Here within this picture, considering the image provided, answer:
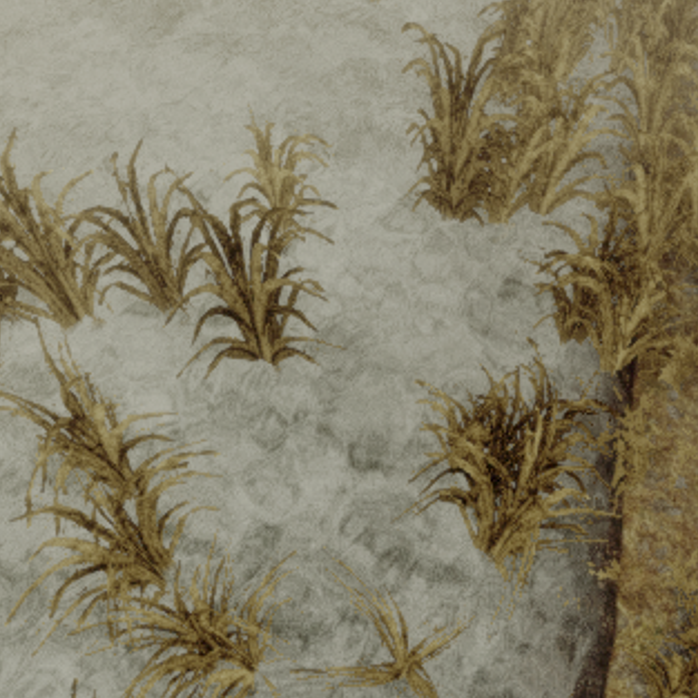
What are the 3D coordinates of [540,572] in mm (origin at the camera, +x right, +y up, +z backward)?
(1291, -1441, -4819)

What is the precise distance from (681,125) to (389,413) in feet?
13.1

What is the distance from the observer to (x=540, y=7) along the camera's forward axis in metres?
6.10

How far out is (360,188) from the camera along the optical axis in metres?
6.40

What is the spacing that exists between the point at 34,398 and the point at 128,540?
6.21ft

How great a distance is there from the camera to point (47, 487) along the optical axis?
207 inches

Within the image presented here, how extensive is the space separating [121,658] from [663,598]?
3245mm

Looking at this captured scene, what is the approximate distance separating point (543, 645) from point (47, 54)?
680 cm

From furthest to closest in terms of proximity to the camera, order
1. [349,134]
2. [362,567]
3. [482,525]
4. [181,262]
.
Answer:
[349,134]
[181,262]
[362,567]
[482,525]

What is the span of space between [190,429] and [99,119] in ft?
10.7

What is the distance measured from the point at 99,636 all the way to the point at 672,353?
13.4ft

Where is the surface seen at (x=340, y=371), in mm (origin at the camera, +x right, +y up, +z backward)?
(-28, -135, -5560)

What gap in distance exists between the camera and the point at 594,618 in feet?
15.1

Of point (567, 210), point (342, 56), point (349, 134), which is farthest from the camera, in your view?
point (342, 56)

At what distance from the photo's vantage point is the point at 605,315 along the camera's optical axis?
474cm

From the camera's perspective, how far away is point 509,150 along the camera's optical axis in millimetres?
5204

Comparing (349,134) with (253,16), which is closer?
(349,134)

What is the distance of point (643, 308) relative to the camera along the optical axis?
456cm

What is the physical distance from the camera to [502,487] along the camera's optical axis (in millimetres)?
3742

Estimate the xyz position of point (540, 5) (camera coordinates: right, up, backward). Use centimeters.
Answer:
(177, 320, -607)

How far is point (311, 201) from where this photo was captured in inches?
166

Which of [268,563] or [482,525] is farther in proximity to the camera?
[268,563]

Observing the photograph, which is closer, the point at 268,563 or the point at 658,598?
the point at 658,598
